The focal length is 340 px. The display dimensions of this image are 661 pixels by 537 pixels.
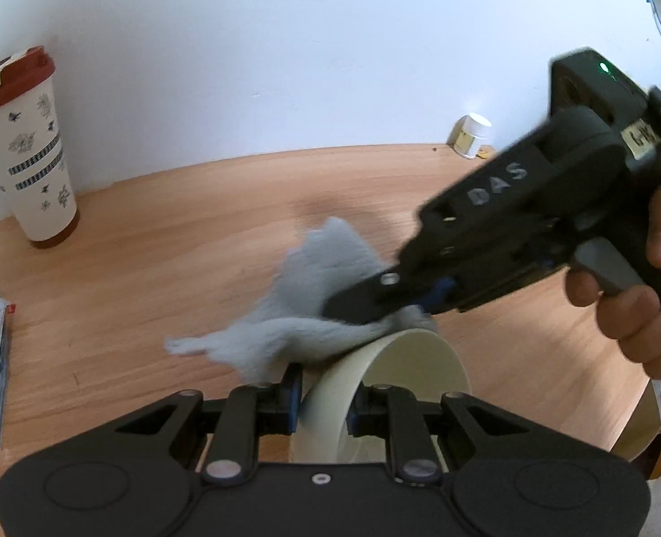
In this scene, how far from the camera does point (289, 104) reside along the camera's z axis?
34.5 centimetres

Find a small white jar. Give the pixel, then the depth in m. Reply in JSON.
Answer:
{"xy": [472, 136], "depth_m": 0.458}

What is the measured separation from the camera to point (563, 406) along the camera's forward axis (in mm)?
250

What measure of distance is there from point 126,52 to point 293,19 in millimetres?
160

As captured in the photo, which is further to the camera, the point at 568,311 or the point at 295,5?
the point at 568,311

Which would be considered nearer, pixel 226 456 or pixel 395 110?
pixel 226 456

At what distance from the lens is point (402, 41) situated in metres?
0.326

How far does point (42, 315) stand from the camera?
204 mm

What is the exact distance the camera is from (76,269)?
0.239 meters

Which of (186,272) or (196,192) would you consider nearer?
(186,272)

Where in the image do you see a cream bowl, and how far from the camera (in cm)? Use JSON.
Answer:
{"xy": [413, 376], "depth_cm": 16.5}

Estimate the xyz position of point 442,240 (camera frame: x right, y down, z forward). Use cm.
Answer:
(3.5, -0.9, 10.1)

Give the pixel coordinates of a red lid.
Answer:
(23,81)

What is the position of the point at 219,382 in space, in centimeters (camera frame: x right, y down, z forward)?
(-7.6, 7.8, 21.3)

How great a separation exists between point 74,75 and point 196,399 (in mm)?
309

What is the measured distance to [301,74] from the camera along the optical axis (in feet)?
1.047

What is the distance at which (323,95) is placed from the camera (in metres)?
0.352

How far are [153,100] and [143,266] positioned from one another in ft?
0.536

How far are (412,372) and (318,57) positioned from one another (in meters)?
0.319

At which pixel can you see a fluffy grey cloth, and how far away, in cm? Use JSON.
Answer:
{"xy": [305, 304], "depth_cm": 14.8}

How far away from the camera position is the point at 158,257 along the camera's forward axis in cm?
26.5
